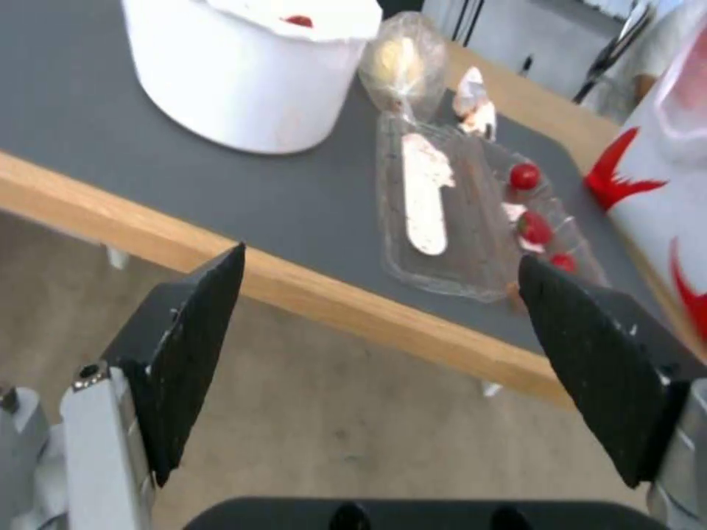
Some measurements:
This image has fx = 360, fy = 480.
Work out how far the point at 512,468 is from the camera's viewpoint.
1.112m.

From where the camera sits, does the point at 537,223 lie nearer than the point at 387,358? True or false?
True.

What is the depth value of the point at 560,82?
3.398m.

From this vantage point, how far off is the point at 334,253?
0.271m.

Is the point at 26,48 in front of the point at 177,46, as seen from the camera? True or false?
False.

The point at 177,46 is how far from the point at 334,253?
0.153m.

